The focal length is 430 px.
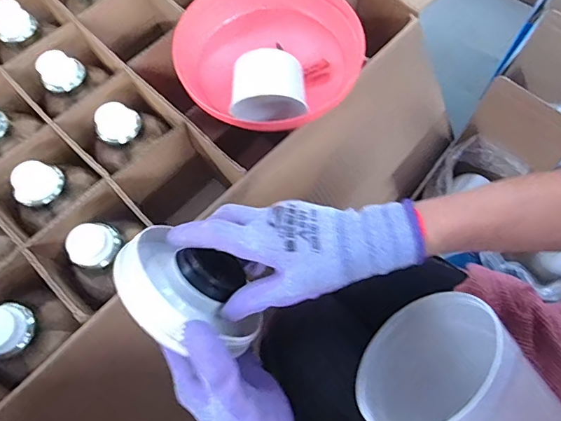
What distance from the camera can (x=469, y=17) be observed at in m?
0.988

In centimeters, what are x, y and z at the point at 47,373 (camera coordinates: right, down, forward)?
(-23.7, 16.6, 47.5)

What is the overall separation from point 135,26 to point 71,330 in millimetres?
465

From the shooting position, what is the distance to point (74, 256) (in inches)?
19.06

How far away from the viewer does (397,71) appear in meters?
0.624

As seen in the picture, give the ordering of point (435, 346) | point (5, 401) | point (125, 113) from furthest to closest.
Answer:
point (125, 113)
point (5, 401)
point (435, 346)

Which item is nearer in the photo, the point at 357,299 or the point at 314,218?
the point at 314,218

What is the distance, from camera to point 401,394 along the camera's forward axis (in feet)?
1.261

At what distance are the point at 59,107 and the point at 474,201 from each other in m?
0.557

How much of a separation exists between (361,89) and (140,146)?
317 mm

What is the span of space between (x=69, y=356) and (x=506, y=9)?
1.171 m

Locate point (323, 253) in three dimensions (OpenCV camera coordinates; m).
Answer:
(0.033, 0.031, 0.318)

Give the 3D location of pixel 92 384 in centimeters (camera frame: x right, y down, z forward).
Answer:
(-20.5, 19.0, 50.5)

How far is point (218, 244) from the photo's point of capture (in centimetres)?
32.6

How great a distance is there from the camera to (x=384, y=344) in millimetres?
400

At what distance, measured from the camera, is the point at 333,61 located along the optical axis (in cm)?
55.7

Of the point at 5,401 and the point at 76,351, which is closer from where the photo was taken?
the point at 5,401

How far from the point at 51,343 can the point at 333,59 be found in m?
0.474

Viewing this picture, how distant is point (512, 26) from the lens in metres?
1.006

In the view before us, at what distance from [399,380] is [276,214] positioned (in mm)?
196

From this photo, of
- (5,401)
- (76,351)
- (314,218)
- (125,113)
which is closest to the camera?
(314,218)

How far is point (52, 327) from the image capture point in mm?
507

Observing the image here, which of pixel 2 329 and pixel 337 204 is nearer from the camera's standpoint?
pixel 2 329
